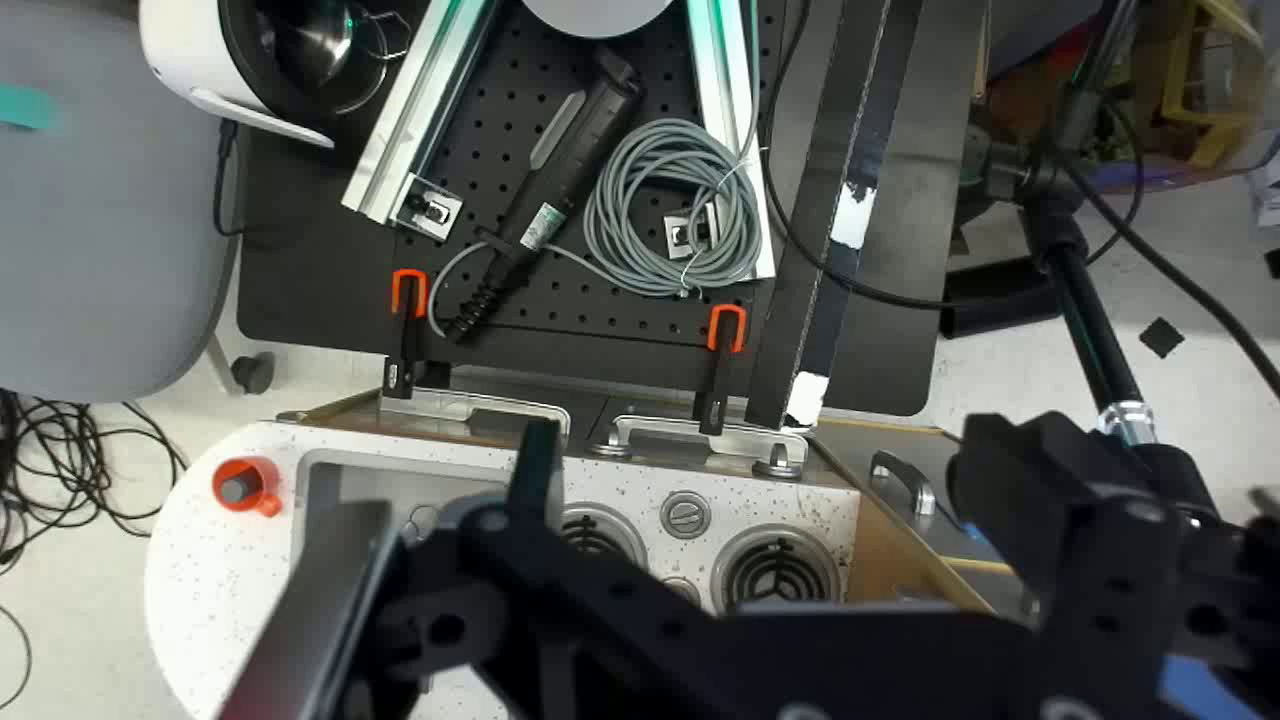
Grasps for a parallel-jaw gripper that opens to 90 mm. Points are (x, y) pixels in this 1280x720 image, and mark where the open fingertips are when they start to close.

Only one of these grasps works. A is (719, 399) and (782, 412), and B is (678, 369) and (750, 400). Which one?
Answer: B

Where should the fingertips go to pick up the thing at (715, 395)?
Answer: [[695, 365], [739, 371]]

